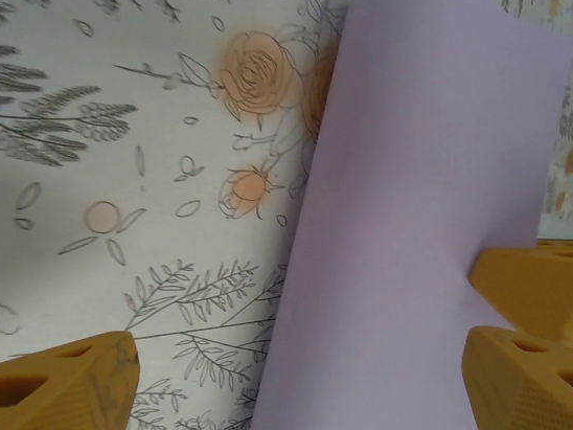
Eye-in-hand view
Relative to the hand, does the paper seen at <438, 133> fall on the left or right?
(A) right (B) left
A
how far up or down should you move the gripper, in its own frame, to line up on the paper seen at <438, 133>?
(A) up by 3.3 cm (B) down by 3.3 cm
A
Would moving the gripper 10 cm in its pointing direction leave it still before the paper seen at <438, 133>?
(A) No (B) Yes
A
